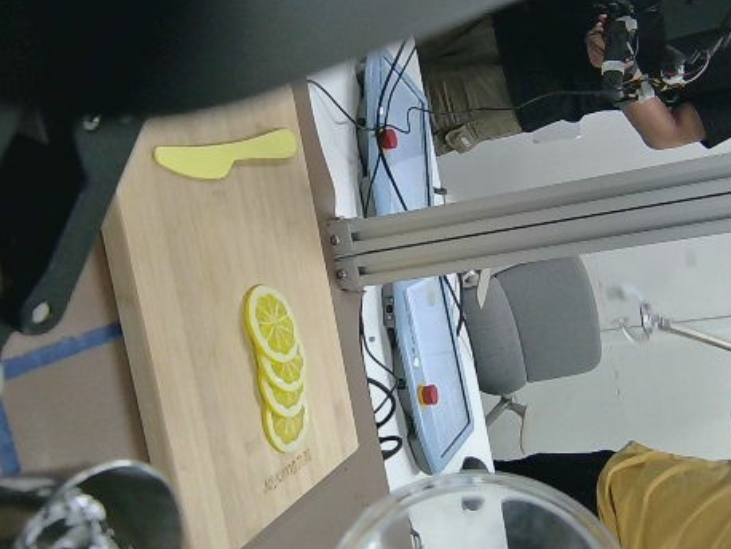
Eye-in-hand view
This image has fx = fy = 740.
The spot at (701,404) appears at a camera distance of 2439 mm.
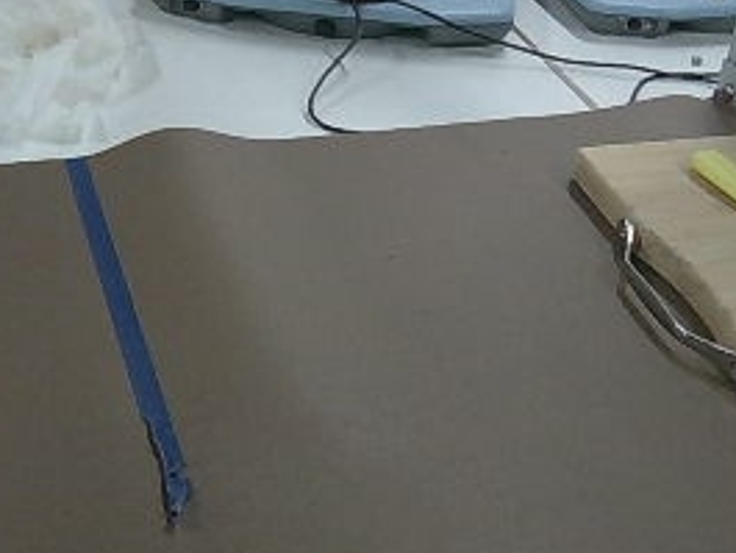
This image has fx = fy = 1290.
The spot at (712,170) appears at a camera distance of 621 mm.
